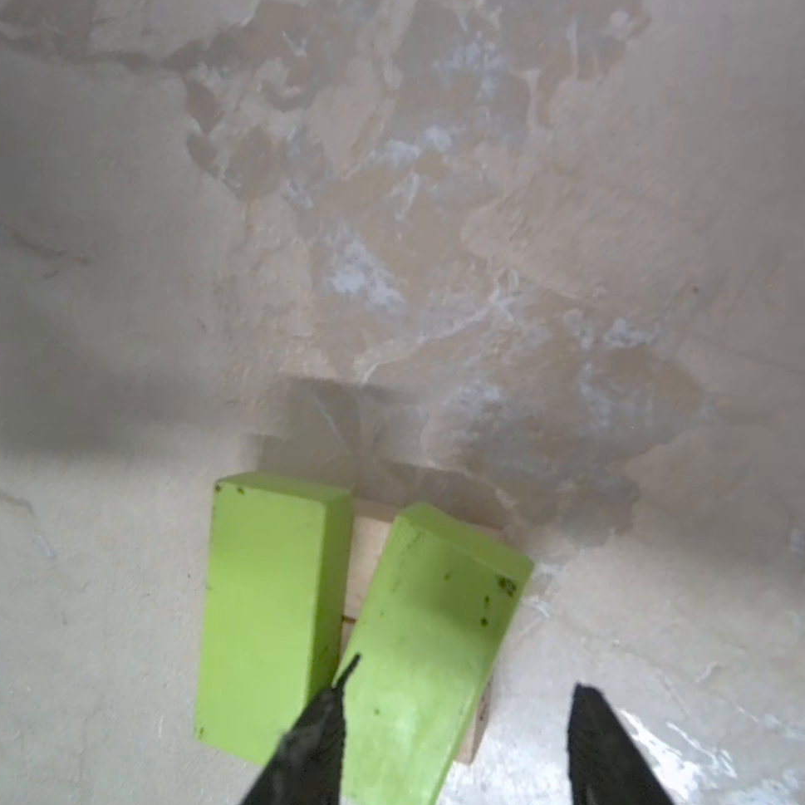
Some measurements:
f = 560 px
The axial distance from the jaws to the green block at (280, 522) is 4.1 cm.
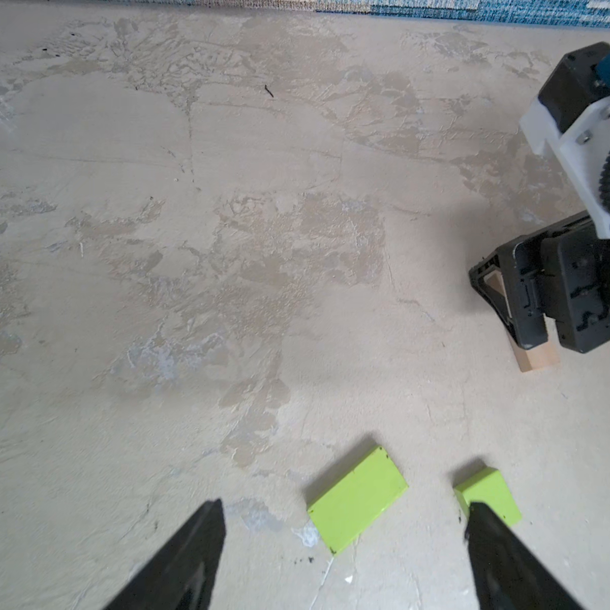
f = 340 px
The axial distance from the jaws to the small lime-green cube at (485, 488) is 8.4 cm.
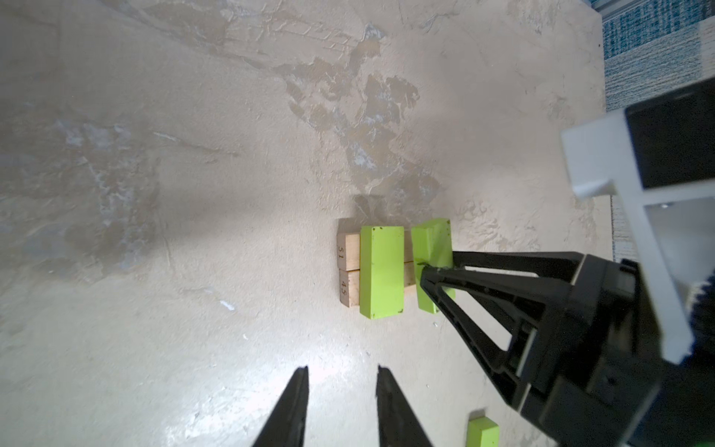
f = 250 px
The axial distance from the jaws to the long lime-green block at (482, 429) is 7.4 cm.
